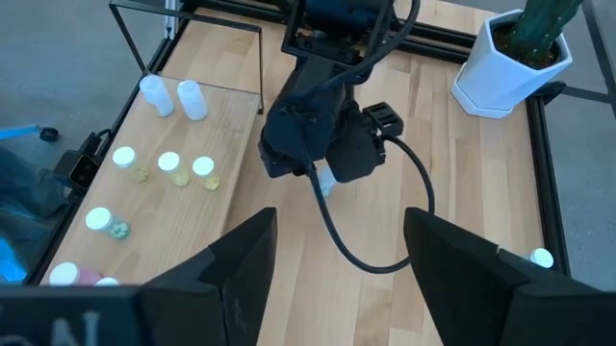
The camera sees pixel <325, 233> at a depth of 18.9in.
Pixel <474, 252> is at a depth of 2.8in.
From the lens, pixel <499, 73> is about 19.9in away.
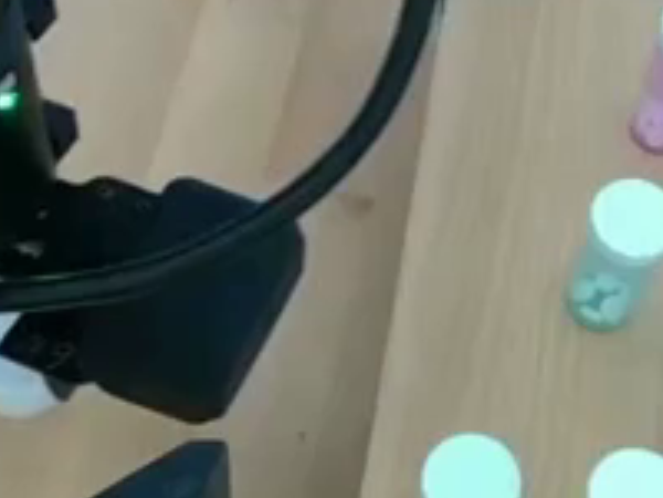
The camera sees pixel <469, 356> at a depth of 14.4in.
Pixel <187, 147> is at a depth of 18.2in.
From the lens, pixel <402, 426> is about 14.0in away.
